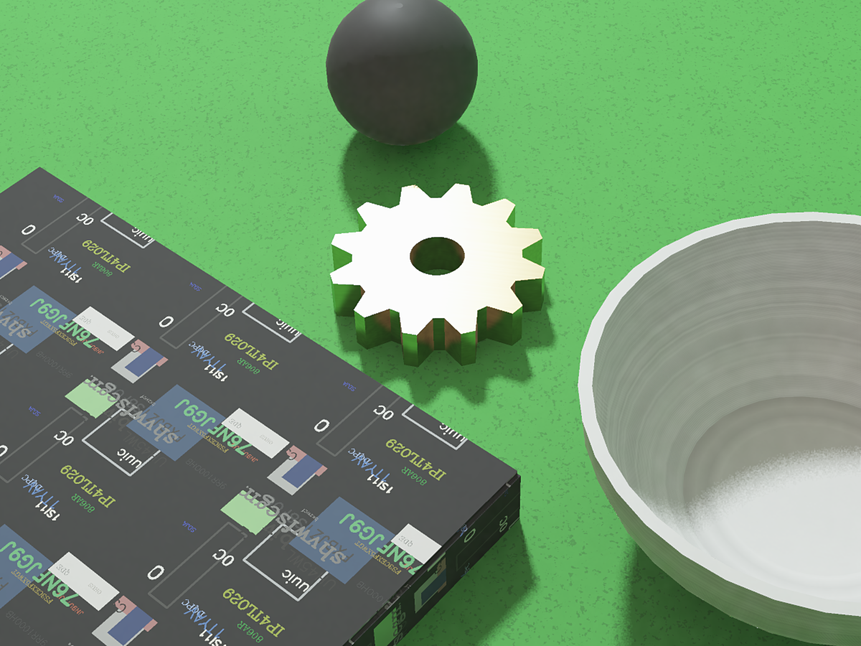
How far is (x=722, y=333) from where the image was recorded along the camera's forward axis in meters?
0.38

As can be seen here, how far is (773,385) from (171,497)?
0.14m

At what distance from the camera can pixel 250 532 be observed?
13.57 inches

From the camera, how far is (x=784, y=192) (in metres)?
0.44

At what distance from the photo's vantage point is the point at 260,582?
1.101 ft

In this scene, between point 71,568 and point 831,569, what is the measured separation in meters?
0.17

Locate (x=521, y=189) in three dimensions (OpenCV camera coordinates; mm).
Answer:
(25, -37, 443)

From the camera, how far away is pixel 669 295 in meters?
0.37

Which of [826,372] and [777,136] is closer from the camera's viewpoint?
[826,372]

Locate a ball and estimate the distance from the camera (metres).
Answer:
[402, 69], 0.426 metres

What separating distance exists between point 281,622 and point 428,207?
5.28 inches

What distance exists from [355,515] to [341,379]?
0.130 ft

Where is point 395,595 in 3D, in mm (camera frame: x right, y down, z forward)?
(-7, 57, 334)

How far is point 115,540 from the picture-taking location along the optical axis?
34.4 cm

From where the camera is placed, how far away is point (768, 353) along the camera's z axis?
38.4cm

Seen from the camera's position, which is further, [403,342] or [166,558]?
[403,342]

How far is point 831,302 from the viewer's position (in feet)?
1.25

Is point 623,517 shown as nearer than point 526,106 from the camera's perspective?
Yes
